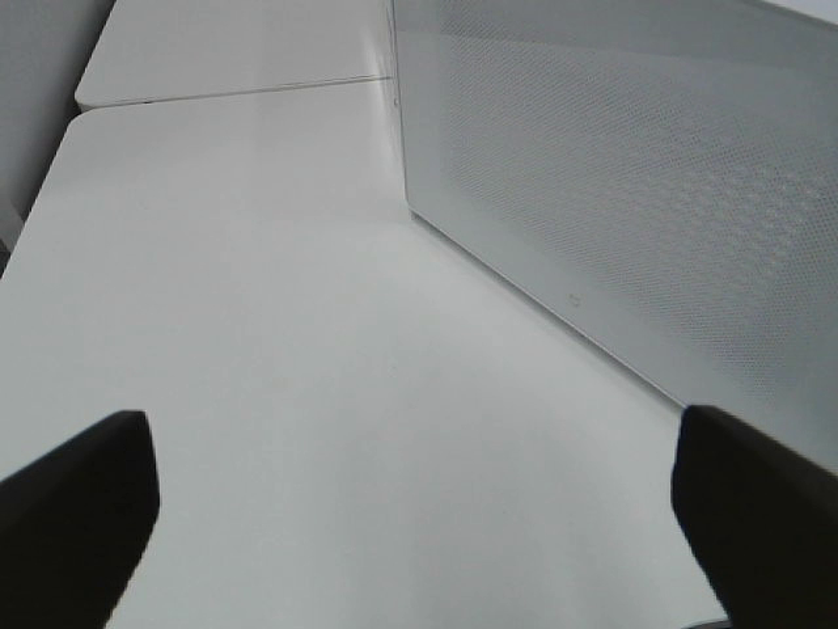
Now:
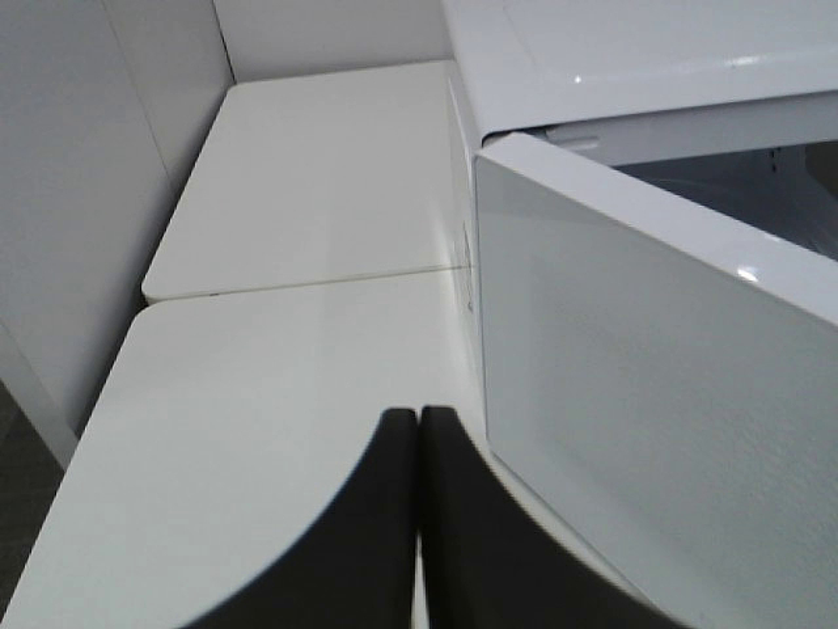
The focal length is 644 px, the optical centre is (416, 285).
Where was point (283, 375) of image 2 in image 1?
[219, 166]
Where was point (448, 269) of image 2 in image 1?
[377, 79]
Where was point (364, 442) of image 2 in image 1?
[296, 215]
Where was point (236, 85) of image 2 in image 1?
out of view
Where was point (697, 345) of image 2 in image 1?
[560, 22]
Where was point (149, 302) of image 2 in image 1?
[83, 109]
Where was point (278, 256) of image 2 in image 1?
[210, 70]
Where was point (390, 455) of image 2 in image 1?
on the gripper
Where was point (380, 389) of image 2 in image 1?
[310, 175]
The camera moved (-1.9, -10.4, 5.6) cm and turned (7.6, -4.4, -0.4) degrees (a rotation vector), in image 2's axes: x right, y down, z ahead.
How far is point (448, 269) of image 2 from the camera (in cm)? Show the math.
Match in image 1: (377, 79)
Lens distortion: small
With the camera's turn undone = (377, 79) rotated by (-7.6, 4.4, 0.4) degrees = (428, 170)
Disparity in y = 170 - 269 = -99 px
Pixels from centre = 170 - 285 = -115 px
Depth = (focal length · move down - pixels from centre · move ahead) / disparity = (644 · (-10.4) - (-115) · 5.6) / (-99) = (-6697.6 - (-644)) / (-99) = -6053.6 / (-99) = 61.1 cm
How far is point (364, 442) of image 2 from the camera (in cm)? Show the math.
Match in image 1: (296, 215)
Lens distortion: small
With the camera's turn undone = (296, 215) rotated by (-7.6, 4.4, 0.4) degrees = (347, 300)
Disparity in y = 300 - 442 = -142 px
Pixels from centre = 300 - 285 = 15 px
Depth = (focal length · move down - pixels from centre · move ahead) / disparity = (644 · (-10.4) - 15 · 5.6) / (-142) = (-6697.6 - 84) / (-142) = -6781.6 / (-142) = 47.8 cm
